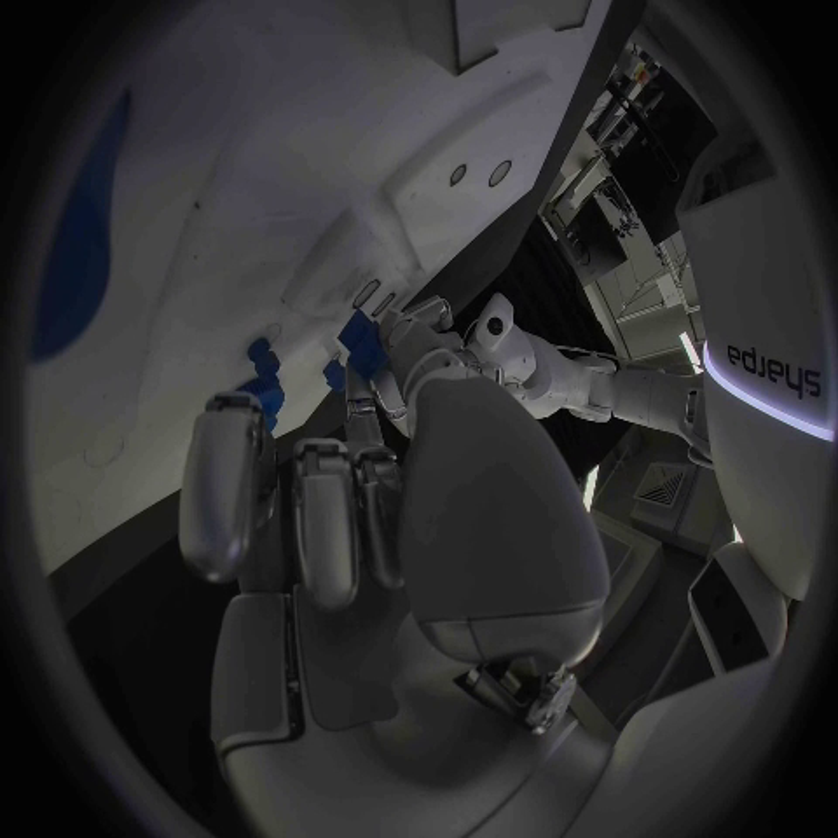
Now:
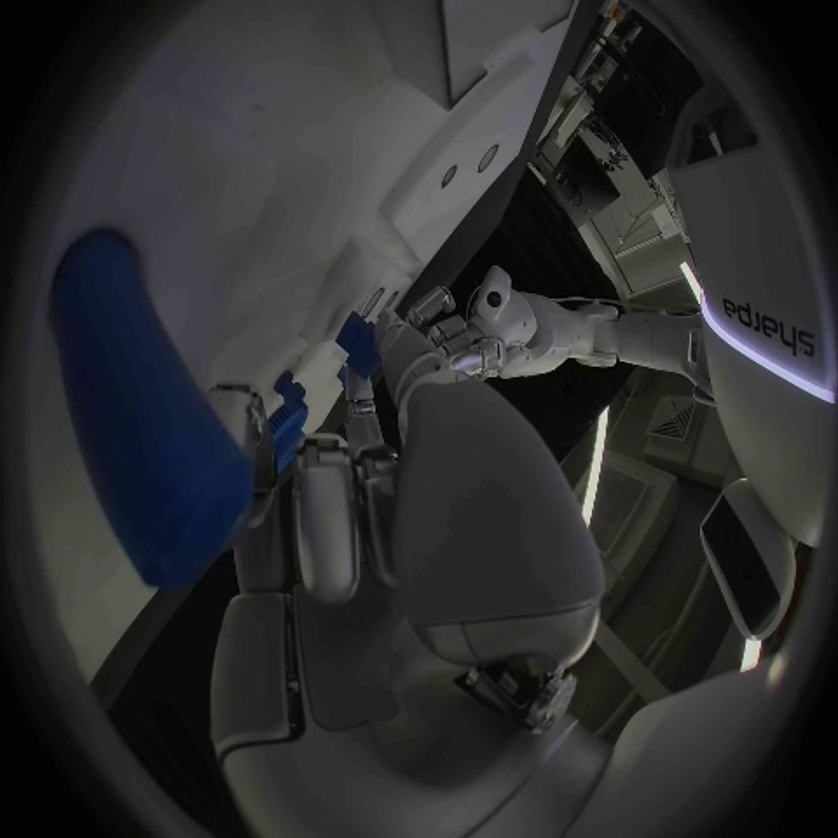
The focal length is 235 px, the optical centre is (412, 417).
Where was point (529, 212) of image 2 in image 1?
[538, 264]
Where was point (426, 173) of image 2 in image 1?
[434, 160]
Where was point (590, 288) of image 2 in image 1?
[590, 346]
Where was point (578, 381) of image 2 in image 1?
[570, 434]
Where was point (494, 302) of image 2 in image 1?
[495, 330]
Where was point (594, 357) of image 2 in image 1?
[588, 410]
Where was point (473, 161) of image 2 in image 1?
[485, 171]
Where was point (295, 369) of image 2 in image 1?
[274, 340]
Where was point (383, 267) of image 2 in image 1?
[381, 256]
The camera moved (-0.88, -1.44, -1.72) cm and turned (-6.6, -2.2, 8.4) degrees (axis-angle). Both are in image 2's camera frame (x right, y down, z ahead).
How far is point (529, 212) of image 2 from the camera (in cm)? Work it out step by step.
Same point in image 1: (538, 264)
Lens distortion: too large to triangulate
Estimated depth ≈ 118.5 cm
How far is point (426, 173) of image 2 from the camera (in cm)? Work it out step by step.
Same point in image 1: (434, 160)
Lens distortion: too large to triangulate
Estimated depth ≈ 9.5 cm
